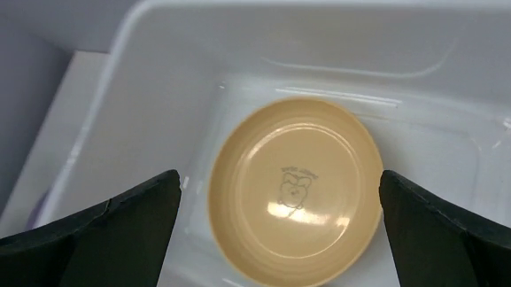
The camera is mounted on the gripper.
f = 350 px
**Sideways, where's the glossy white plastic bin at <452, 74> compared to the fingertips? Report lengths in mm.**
147 millimetres to the right

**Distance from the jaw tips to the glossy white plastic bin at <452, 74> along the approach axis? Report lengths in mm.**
157 millimetres

